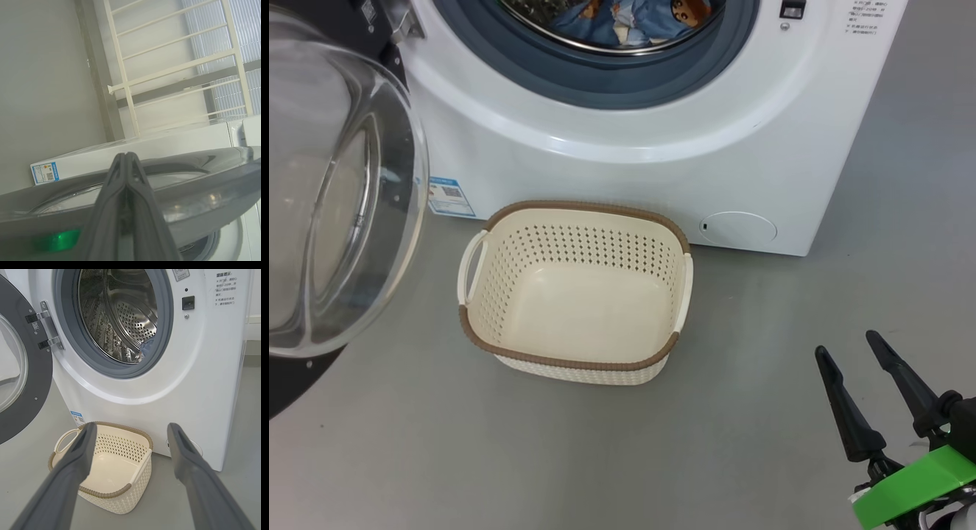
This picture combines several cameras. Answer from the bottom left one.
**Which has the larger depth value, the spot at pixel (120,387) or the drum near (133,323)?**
The drum near (133,323)

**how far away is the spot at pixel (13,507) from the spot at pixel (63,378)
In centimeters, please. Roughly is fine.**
43 centimeters

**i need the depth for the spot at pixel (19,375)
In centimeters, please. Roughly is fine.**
46 centimeters

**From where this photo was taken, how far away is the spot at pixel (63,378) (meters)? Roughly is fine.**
0.59 meters

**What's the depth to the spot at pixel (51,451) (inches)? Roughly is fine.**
28 inches

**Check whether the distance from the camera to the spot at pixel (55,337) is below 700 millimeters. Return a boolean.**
True

